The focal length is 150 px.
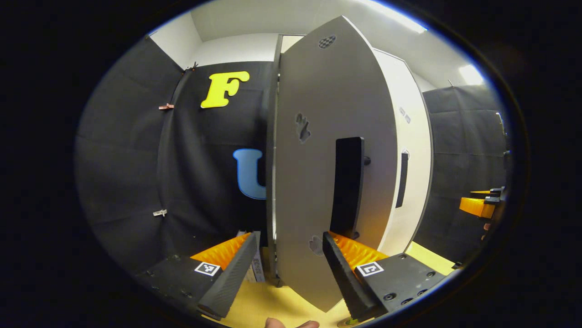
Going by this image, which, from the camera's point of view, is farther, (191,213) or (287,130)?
(191,213)

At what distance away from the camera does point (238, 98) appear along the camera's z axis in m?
0.748

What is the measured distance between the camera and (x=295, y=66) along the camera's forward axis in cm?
24.9

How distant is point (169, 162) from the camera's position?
0.628 m

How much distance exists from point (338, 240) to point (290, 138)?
0.687ft

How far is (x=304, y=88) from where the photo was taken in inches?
8.85

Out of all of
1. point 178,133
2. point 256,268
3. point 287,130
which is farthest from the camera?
point 178,133

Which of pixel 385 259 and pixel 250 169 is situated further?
pixel 250 169

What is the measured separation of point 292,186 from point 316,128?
128mm

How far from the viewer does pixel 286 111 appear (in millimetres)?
280

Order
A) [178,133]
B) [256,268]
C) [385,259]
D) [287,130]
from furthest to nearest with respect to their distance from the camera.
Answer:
1. [178,133]
2. [256,268]
3. [287,130]
4. [385,259]

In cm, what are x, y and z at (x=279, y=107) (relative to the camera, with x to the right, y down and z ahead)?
(-2.5, -14.5, 30.7)

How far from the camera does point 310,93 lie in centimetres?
21.2

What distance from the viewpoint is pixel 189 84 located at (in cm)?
64.4

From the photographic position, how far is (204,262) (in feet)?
0.215

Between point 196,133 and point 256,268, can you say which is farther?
point 196,133

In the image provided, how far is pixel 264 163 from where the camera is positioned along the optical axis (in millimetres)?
802

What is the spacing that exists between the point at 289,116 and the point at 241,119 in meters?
0.590

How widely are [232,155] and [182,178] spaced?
13.44 inches

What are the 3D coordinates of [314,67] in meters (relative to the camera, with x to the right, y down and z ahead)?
(0.040, -0.188, 0.198)

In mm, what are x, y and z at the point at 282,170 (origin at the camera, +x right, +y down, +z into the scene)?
(-17, 15, 296)

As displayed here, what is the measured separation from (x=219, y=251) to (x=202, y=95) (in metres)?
0.948

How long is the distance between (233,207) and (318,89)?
30.82 inches
